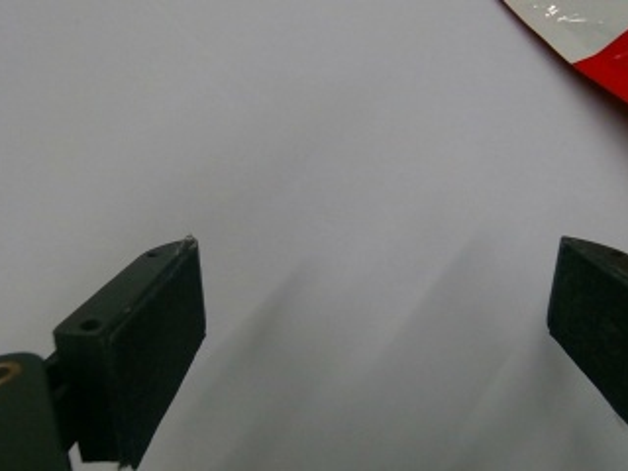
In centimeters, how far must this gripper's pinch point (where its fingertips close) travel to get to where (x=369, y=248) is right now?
1.7

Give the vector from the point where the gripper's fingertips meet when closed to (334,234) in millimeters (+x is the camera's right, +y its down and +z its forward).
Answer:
(-7, -8, 20)

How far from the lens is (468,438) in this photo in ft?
0.339

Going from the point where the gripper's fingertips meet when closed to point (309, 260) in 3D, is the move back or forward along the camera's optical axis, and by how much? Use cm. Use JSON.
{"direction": "forward", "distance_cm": 1.8}

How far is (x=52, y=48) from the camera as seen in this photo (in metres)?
0.195

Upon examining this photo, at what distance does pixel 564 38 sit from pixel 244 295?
5.66 inches

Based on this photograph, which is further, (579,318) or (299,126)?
(299,126)

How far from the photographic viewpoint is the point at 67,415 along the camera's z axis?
0.064 metres

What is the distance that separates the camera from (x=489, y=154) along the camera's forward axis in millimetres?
137

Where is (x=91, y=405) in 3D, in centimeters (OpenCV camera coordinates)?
(-3.4, 2.6, 6.6)

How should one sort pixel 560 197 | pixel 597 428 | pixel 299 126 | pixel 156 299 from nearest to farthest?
1. pixel 156 299
2. pixel 597 428
3. pixel 560 197
4. pixel 299 126

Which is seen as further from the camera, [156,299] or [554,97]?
[554,97]

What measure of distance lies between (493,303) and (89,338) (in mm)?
99

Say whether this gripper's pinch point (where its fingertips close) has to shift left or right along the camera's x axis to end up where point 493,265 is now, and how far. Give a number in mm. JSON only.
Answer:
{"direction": "right", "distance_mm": 38}

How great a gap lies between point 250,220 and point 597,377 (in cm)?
10.2

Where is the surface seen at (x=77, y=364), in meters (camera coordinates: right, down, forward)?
(-0.035, 0.019, 0.064)

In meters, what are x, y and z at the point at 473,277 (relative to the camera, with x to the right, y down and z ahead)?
(0.046, 0.012, 0.120)

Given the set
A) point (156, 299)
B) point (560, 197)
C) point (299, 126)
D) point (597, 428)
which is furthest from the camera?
point (299, 126)

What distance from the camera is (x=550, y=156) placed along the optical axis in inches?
5.25

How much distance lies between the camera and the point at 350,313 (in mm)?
122

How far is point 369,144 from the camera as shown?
0.146m

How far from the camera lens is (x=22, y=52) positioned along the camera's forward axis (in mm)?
197

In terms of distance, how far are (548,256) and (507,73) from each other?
71mm

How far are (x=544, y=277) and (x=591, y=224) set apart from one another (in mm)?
23

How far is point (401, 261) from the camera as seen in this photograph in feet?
0.413

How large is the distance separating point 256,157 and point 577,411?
0.121 metres

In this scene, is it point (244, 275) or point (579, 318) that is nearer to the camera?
point (579, 318)
